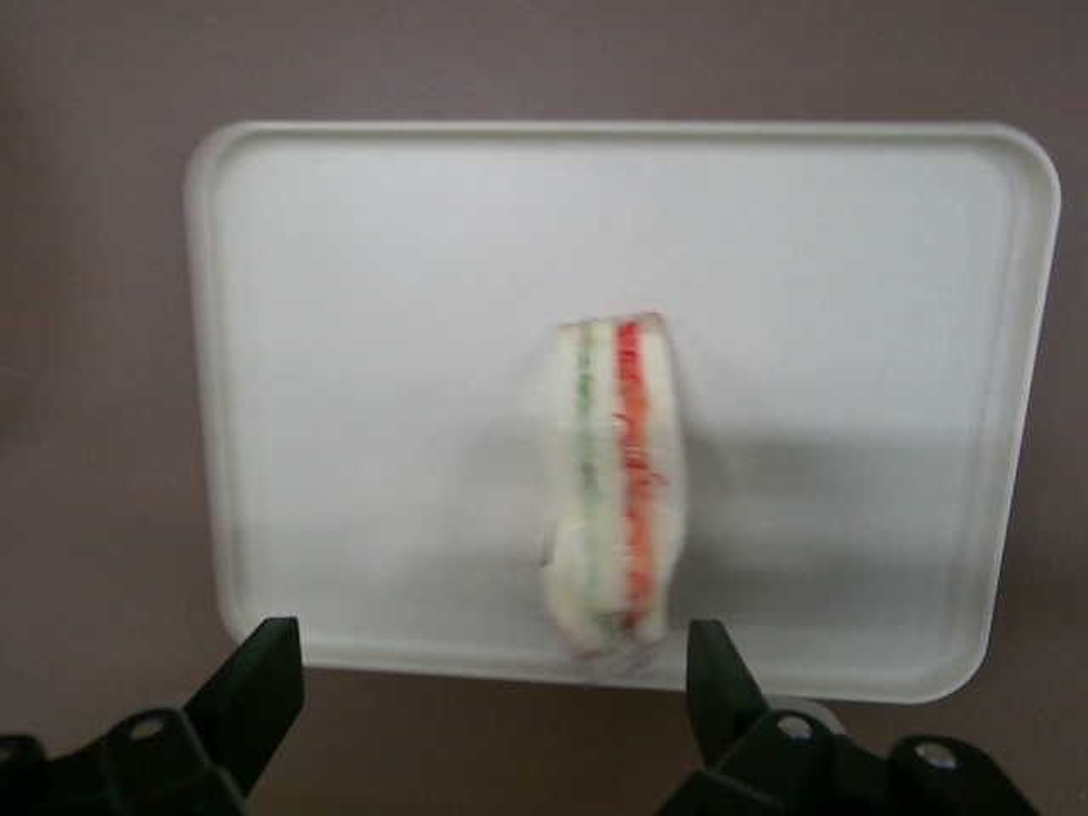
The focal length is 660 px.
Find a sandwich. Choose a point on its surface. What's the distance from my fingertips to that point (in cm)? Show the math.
Where the fingertips would meet: pixel (499, 628), depth ≈ 16.3 cm
Sandwich: pixel (612, 493), depth ≈ 27.2 cm
Forward = object depth − fingertip depth = 27.2 − 16.3 = 10.9 cm
Right of the fingertips ≈ 3.9 cm
Down from the fingertips ≈ -2.1 cm
Straight-line distance = √(forward² + right² + down²) = √(10.9² + 3.9² + (-2.1)²) = 11.8 cm
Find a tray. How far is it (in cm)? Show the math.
Pixel: (339, 339)
Edge pixels: (203, 410), (1026, 415)
Size in the image = √((1026 − 203)² + (415 − 410)²) = 823 px
True size ≈ 38.6 cm
Distance = focal length × true size ÷ size in the image = 660 × 38.6 ÷ 823 = 31.0 cm
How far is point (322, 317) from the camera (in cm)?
31.1
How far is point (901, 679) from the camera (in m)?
0.323
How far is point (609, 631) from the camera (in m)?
0.263
